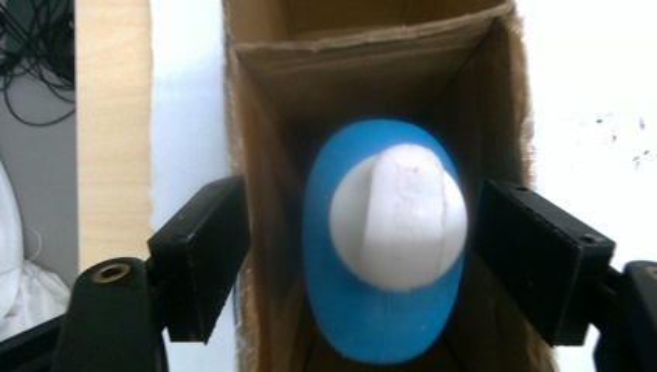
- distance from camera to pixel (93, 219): 31.0 centimeters.
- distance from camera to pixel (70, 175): 104.1 centimeters.
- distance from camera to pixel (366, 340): 10.5 centimeters.
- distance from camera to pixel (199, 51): 30.3 centimeters.
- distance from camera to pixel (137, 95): 31.1 centimeters.
